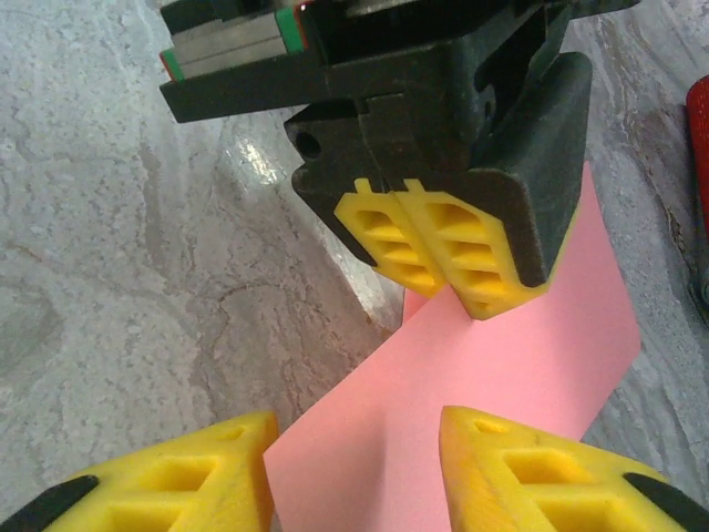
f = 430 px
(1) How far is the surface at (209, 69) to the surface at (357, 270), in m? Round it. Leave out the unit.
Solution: 0.09
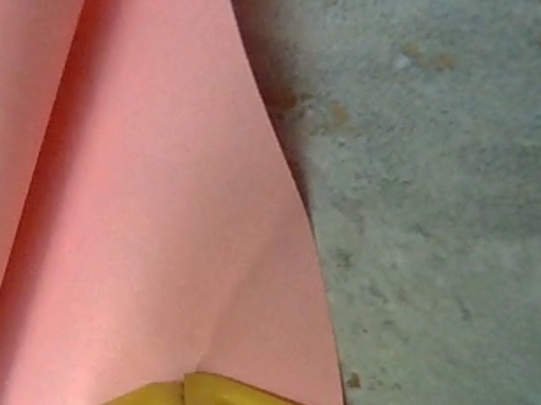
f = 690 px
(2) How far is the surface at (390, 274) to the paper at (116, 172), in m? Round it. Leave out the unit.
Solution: 0.03
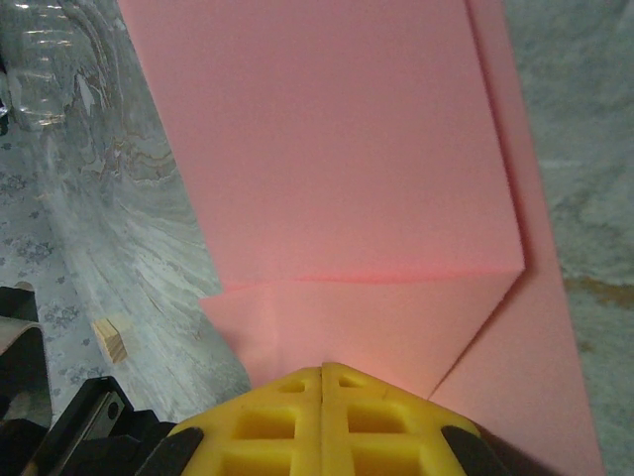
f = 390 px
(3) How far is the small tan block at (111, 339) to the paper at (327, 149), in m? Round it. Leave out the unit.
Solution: 0.39
